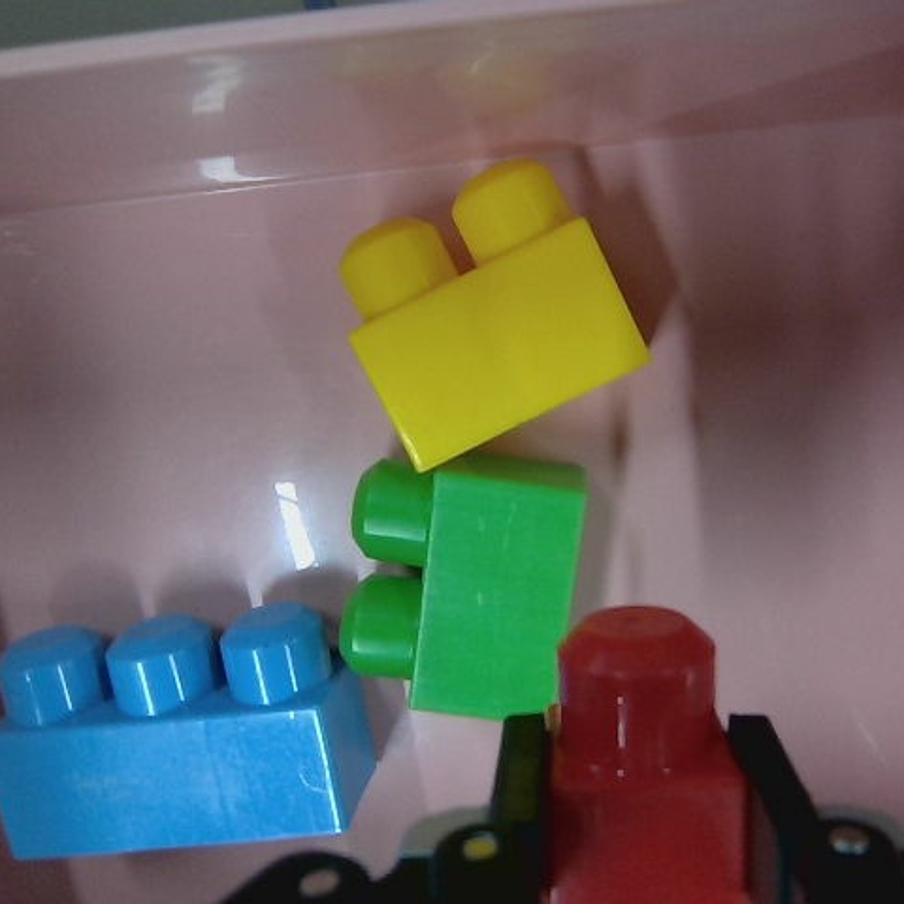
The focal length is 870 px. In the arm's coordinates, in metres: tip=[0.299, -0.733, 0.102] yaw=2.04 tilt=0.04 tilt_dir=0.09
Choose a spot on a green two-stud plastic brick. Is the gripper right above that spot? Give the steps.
Green two-stud plastic brick: pixel (490, 526)
Spot straight below the gripper: (637, 769)
Offset right in the picture ≈ -0.032 m
Offset up in the picture ≈ 0.034 m
Picture right, in the arm's axes = (cos(yaw), sin(yaw)) = (cos(2.04), sin(2.04)) = (-0.452, 0.892)
Picture up, in the arm's axes = (-sin(yaw), cos(yaw)) = (-0.892, -0.452)
Move = offset right × picture right + offset up × picture up = -0.032 × (-0.452, 0.892) + 0.034 × (-0.892, -0.452) = (-0.016, -0.044) m
New position = tip + move = (0.299, -0.733) + (-0.016, -0.044) = (0.283, -0.777) m
Distance to move = √((-0.016)² + (-0.044)²) = 0.047 m
Lined up (within 0.02 m)? 0.047 ≥ 0.02, so no
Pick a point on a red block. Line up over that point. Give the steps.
Red block: pixel (650, 818)
Spot straight below the gripper: (637, 769)
Offset right in the picture ≈ 0.001 m
Offset up in the picture ≈ 0.004 m
Picture right, in the arm's axes = (cos(yaw), sin(yaw)) = (cos(2.04), sin(2.04)) = (-0.452, 0.892)
Picture up, in the arm's axes = (-sin(yaw), cos(yaw)) = (-0.892, -0.452)
Move = offset right × picture right + offset up × picture up = 0.001 × (-0.452, 0.892) + 0.004 × (-0.892, -0.452) = (-0.004, -0.001) m
New position = tip + move = (0.299, -0.733) + (-0.004, -0.001) = (0.295, -0.734) m
Distance to move = √((-0.004)² + (-0.001)²) = 0.004 m
Lined up before the move (within 0.02 m)? 0.004 < 0.02, so yes
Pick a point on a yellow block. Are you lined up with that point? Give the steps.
Yellow block: pixel (475, 353)
Spot straight below the gripper: (637, 769)
Offset right in the picture ≈ -0.034 m
Offset up in the picture ≈ 0.076 m
Picture right, in the arm's axes = (cos(yaw), sin(yaw)) = (cos(2.04), sin(2.04)) = (-0.452, 0.892)
Picture up, in the arm's axes = (-sin(yaw), cos(yaw)) = (-0.892, -0.452)
Move = offset right × picture right + offset up × picture up = -0.034 × (-0.452, 0.892) + 0.076 × (-0.892, -0.452) = (-0.052, -0.065) m
New position = tip + move = (0.299, -0.733) + (-0.052, -0.065) = (0.247, -0.798) m
Distance to move = √((-0.052)² + (-0.065)²) = 0.083 m
Lined up (within 0.02 m)? 0.083 ≥ 0.02, so no
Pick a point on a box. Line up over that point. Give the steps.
Box: pixel (880, 217)
Spot straight below the gripper: (637, 769)
Offset right in the picture ≈ 0.068 m
Offset up in the picture ≈ 0.108 m
Picture right, in the arm's axes = (cos(yaw), sin(yaw)) = (cos(2.04), sin(2.04)) = (-0.452, 0.892)
Picture up, in the arm's axes = (-sin(yaw), cos(yaw)) = (-0.892, -0.452)
Move = offset right × picture right + offset up × picture up = 0.068 × (-0.452, 0.892) + 0.108 × (-0.892, -0.452) = (-0.127, 0.012) m
New position = tip + move = (0.299, -0.733) + (-0.127, 0.012) = (0.172, -0.721) m
Distance to move = √((-0.127)² + 0.012²) = 0.128 m
Lined up before the move (within 0.02 m)? 0.128 ≥ 0.02, so no
